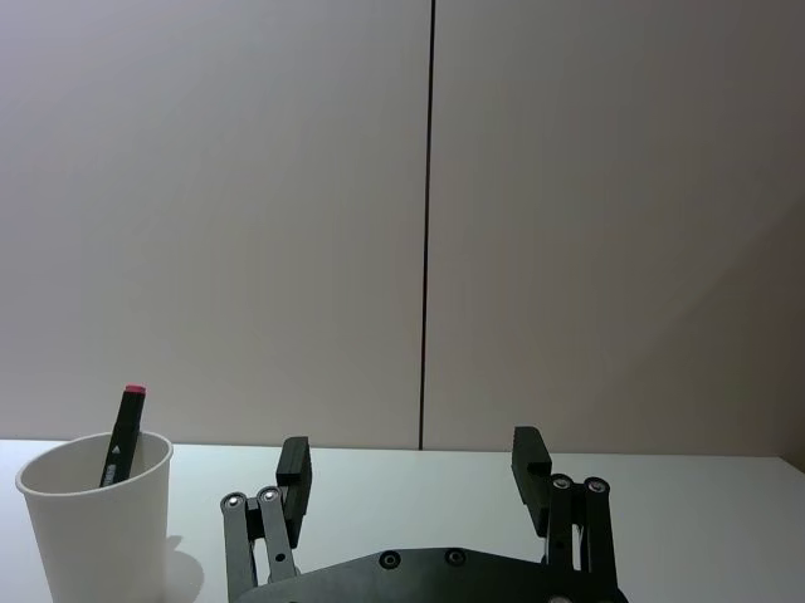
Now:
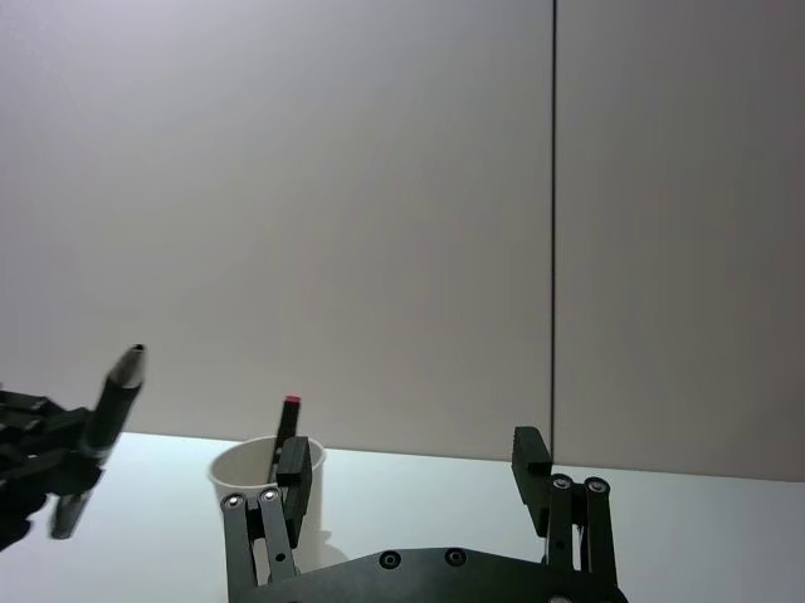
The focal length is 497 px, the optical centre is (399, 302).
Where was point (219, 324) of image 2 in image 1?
[50, 306]
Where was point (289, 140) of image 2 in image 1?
[143, 97]
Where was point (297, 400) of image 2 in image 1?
[141, 390]
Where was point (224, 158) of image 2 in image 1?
[59, 110]
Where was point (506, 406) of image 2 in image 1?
[376, 394]
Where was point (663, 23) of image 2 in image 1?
[534, 25]
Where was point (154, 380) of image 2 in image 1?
out of view
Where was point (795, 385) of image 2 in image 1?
[631, 369]
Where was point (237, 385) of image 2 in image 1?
[72, 376]
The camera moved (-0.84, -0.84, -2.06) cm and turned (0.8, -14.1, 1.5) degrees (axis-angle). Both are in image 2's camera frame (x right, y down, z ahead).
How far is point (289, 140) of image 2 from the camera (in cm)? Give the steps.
Same point in image 1: (143, 97)
Lens distortion: small
Without the rotation = (143, 97) rotated by (-0.8, 14.1, -1.5) degrees = (279, 127)
Shift in y = 127 - 140 = -13 px
Pixels from centre = 127 - 302 = -175 px
Depth = (focal length · move down - pixels from centre · move ahead) / shift = (497 · (-0.84) - (-175) · (-2.06)) / (-13) = (-417.48 - 360.5) / (-13) = -777.98 / (-13) = 59.8 cm
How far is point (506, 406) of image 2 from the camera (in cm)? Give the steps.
Same point in image 1: (376, 394)
Lens distortion: small
Without the rotation = (376, 394) rotated by (-0.8, 14.1, -1.5) degrees = (502, 402)
Shift in x = 502 - 506 = -4 px, too small to triangulate
Estimated depth ≈ 57.9 cm
